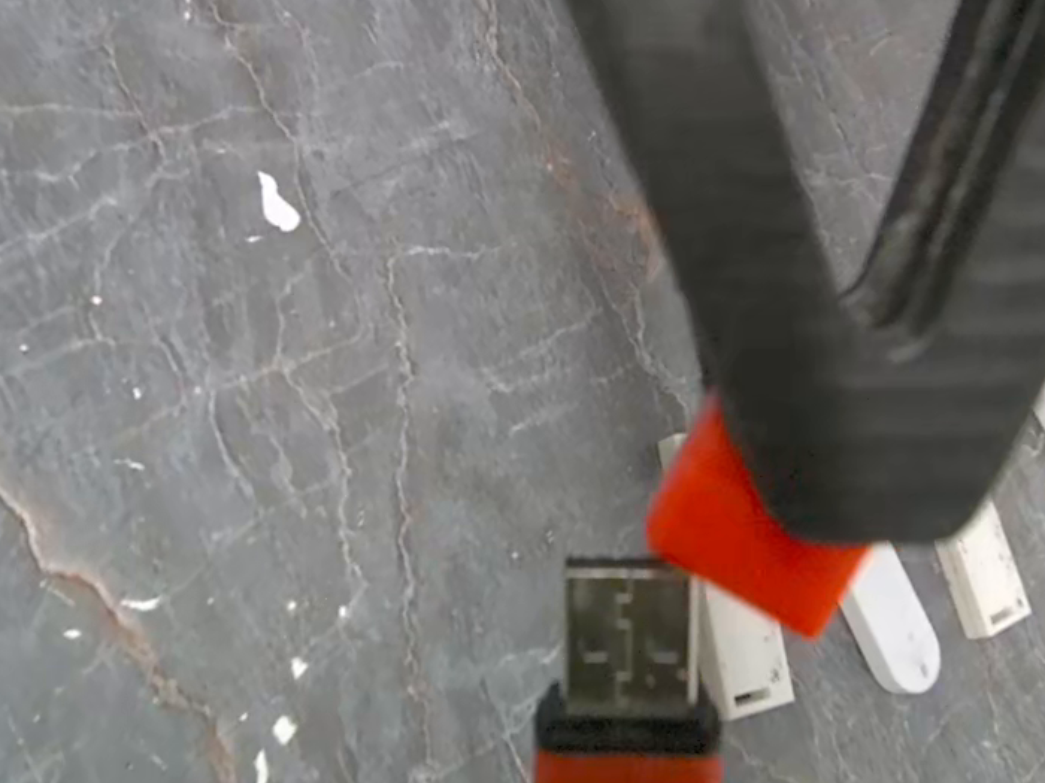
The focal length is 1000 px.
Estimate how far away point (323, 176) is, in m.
0.199
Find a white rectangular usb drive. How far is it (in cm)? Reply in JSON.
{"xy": [999, 582], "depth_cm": 25.3}
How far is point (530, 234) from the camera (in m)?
0.220
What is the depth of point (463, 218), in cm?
21.2
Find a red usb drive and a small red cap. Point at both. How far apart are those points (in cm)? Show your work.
Red usb drive: pixel (632, 780), depth ~ 8.8 cm
Small red cap: pixel (711, 527), depth ~ 8.0 cm
Gap across the image ~ 2.3 cm
Depth gap = 8.8 - 8.0 = 0.8 cm
Total distance = sqrt(gap across the image**2 + depth gap**2) = sqrt(2.3**2 + 0.8**2) = 2.4 cm
